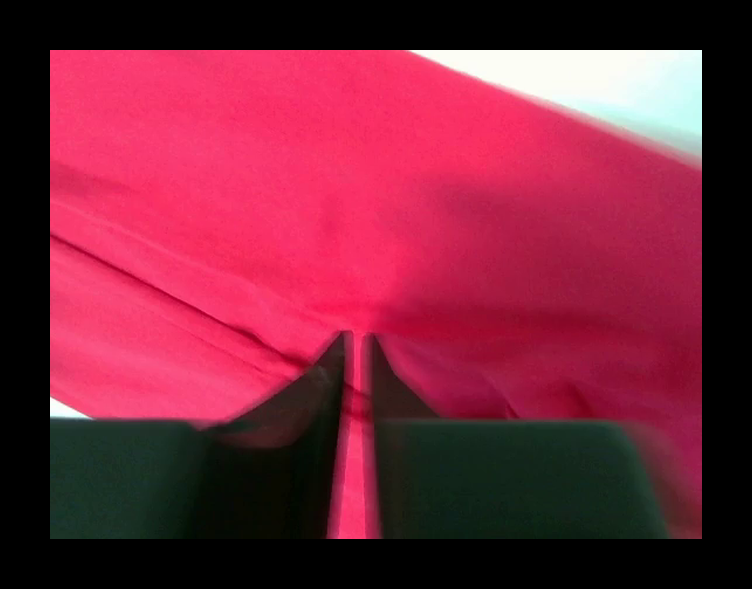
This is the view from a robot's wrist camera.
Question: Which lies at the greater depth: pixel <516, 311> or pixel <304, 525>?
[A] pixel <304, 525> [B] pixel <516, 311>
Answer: [B] pixel <516, 311>

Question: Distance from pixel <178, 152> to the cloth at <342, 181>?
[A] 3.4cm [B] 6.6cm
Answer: [B] 6.6cm

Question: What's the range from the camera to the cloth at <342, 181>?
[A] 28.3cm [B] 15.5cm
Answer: [B] 15.5cm

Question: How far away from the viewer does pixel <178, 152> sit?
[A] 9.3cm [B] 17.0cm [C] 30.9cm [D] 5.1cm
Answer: [B] 17.0cm

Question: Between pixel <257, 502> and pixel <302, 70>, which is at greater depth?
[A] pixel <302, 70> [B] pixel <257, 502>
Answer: [A] pixel <302, 70>

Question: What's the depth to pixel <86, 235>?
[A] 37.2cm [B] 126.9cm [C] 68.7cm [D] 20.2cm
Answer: [D] 20.2cm

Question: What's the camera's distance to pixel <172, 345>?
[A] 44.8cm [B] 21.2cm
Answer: [B] 21.2cm

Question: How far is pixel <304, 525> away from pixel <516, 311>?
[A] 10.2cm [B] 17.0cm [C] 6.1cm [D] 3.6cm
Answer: [A] 10.2cm

